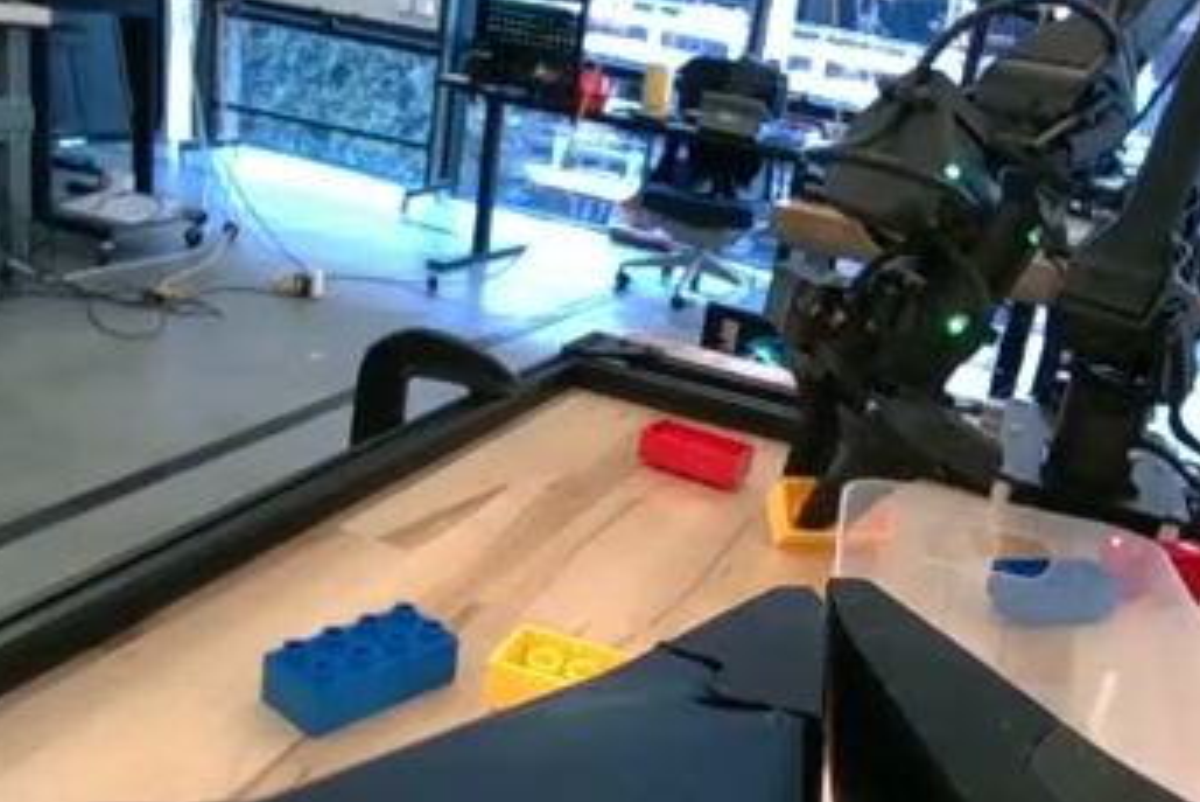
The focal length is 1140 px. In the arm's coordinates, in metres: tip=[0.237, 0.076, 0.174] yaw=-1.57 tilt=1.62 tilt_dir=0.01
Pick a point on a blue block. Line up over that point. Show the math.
Blue block: pixel (372, 663)
Going straight down, the gripper lands: below the image
Gap right in the image ~ -0.106 m
Gap up in the image ~ 0.271 m
Image right, in the arm's axes = (cos(yaw), sin(yaw)) = (cos(-1.57), sin(-1.57)) = (0.001, -1.000)
Image up, in the arm's axes = (-sin(yaw), cos(yaw)) = (1.000, 0.001)
Move = gap right * image right + gap up * image up = -0.106 * (0.001, -1.000) + 0.271 * (1.000, 0.001) = (0.271, 0.106) m
Goal = tip + move = (0.237, 0.076) + (0.271, 0.106) = (0.508, 0.182) m
Distance to move = sqrt(0.271**2 + 0.106**2) = 0.291 m
Lined up to begin with (within 0.02 m)? 0.291 >= 0.02, so no
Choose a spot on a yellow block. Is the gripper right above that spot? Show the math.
Yellow block: pixel (544, 656)
Going straight down, the gripper lands: below the image
Gap right in the image ~ -0.047 m
Gap up in the image ~ 0.292 m
Image right, in the arm's axes = (cos(yaw), sin(yaw)) = (cos(-1.57), sin(-1.57)) = (0.001, -1.000)
Image up, in the arm's axes = (-sin(yaw), cos(yaw)) = (1.000, 0.001)
Move = gap right * image right + gap up * image up = -0.047 * (0.001, -1.000) + 0.292 * (1.000, 0.001) = (0.292, 0.047) m
Goal = tip + move = (0.237, 0.076) + (0.292, 0.047) = (0.529, 0.123) m
Distance to move = sqrt(0.292**2 + 0.047**2) = 0.296 m
Lined up (within 0.02 m)? 0.296 >= 0.02, so no
